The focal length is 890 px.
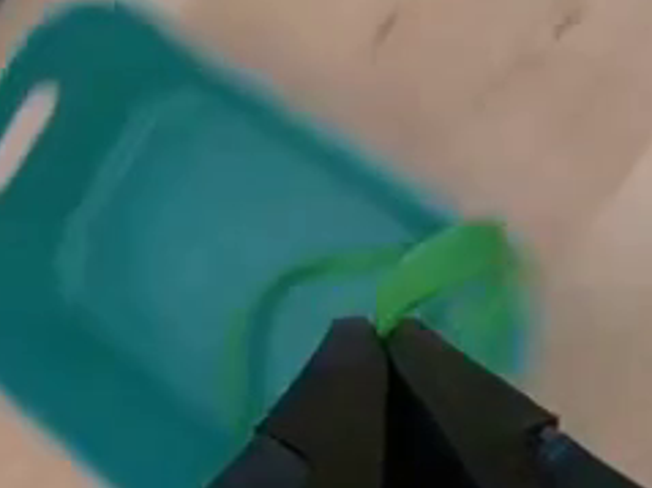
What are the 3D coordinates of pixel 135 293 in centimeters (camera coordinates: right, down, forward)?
(-6.0, 1.5, 27.8)

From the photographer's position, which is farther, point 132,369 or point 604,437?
point 132,369

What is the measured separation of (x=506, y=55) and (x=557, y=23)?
17 mm

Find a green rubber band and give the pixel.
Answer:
[448, 276]

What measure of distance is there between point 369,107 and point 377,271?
4.9cm

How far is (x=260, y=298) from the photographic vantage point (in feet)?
0.879

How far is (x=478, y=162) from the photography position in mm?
255

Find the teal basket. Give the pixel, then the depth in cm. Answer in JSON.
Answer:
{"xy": [143, 238], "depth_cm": 27.9}

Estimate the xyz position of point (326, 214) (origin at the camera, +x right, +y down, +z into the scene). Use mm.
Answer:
(0, -9, 264)

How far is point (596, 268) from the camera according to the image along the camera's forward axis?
245 millimetres

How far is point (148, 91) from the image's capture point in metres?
0.270

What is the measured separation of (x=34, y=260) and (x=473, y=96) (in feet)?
0.469

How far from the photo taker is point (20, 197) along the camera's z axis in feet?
0.855

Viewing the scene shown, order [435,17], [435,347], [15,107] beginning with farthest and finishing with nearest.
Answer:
[435,17] → [15,107] → [435,347]

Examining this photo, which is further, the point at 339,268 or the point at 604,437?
the point at 339,268

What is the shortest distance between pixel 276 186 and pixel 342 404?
7.54 inches

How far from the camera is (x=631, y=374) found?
0.240 metres

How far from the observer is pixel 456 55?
25.9 centimetres

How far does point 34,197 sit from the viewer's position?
0.264 metres
